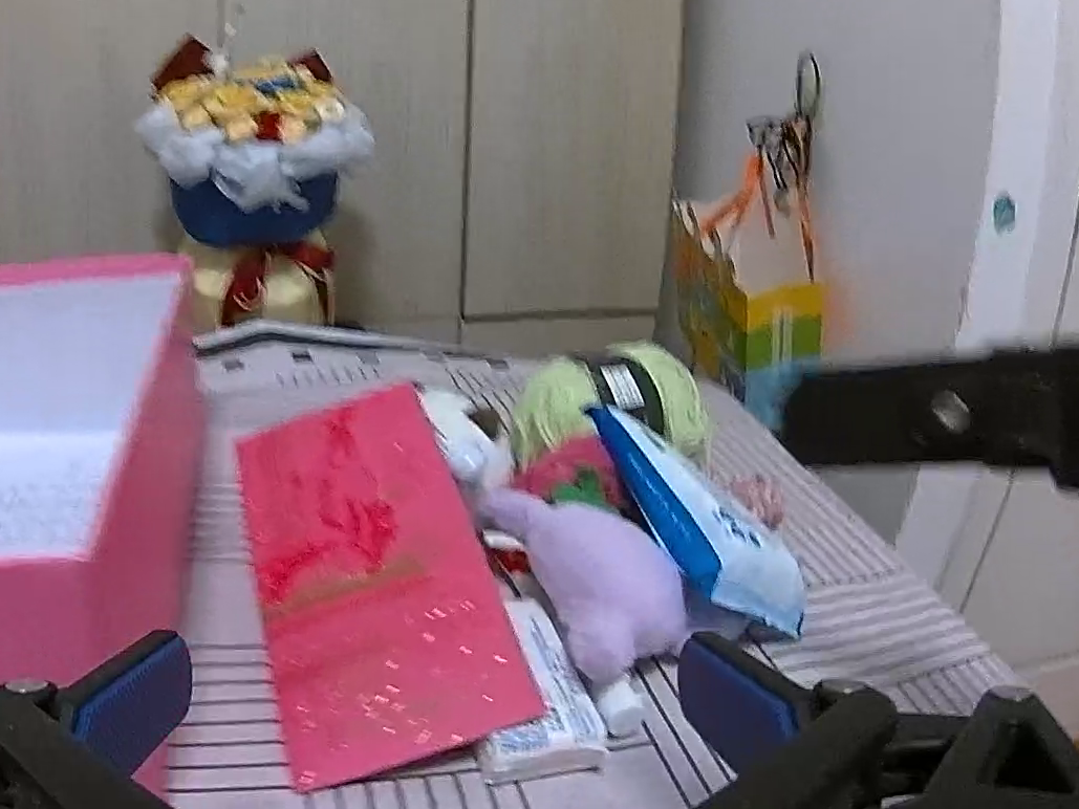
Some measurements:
Question: Suppose someone pokes the flower bouquet so it slides left in the picture; does it go away from the centre or toward the centre of the frame?
Answer: away from the centre

Question: If the flower bouquet and the red strawberry plush @ (567, 476) were accidentally swapped, on which side of the flower bouquet would the red strawberry plush @ (567, 476) then be, left or right?
Answer: left

Question: Suppose a depth sensor's output is colored so far things are bright and near things are dark. Which of the purple plush @ (599, 575) or the flower bouquet shows up darker?
Answer: the purple plush

Question: Starting at the red envelope and applying the offset to the blue-white packet @ (704, 523) twice, on which side of the blue-white packet @ (704, 523) do you land, left or right?
Answer: right

